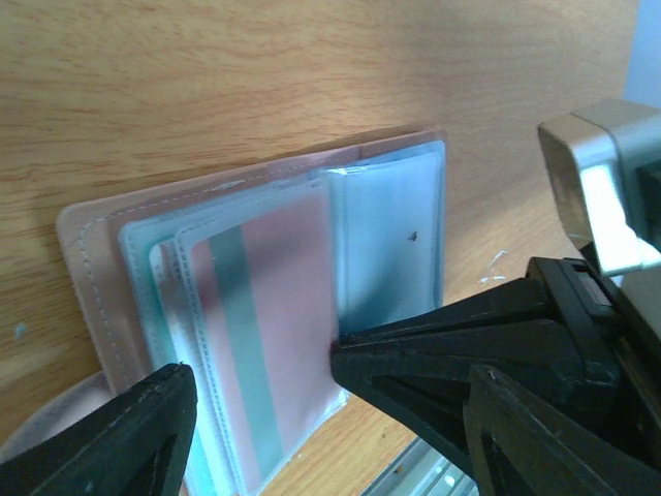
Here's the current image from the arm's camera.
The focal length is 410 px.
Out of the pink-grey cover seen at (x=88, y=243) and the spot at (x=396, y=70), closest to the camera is the pink-grey cover seen at (x=88, y=243).
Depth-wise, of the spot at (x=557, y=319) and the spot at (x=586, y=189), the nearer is the spot at (x=586, y=189).
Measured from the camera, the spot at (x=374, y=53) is 15.2 cm away.
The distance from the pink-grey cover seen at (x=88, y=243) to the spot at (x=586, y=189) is 12.3 cm.
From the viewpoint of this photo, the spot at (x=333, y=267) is 14.7 cm away.
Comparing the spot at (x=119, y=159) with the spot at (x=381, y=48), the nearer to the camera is the spot at (x=119, y=159).
